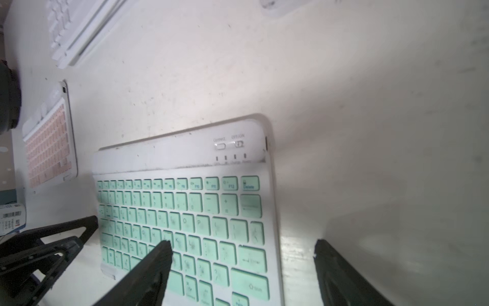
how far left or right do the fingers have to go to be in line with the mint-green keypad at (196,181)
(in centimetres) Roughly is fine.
left: 4

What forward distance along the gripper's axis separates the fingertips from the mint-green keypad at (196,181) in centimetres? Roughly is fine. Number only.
6

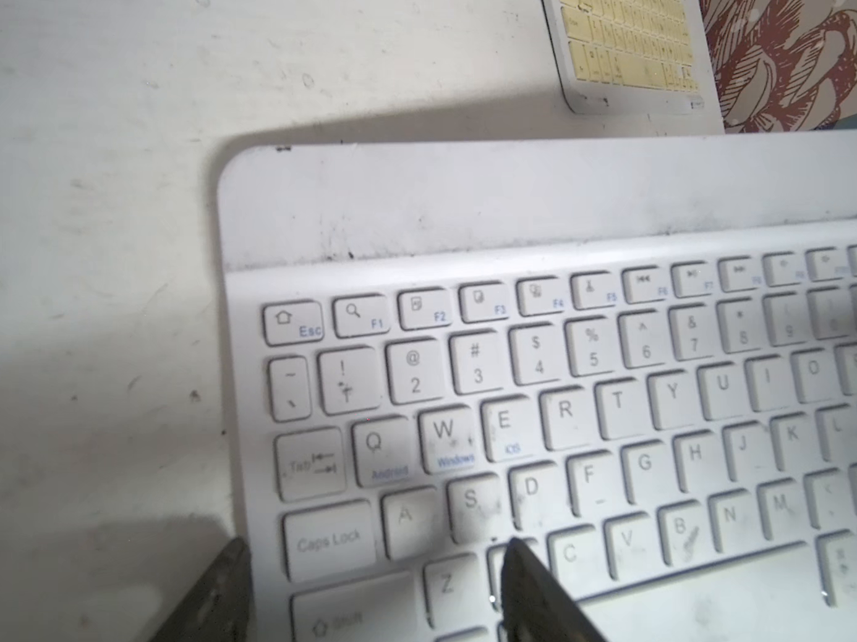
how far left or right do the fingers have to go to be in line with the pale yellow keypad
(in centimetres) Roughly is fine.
right: 16

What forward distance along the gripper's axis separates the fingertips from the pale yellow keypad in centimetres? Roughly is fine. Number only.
26

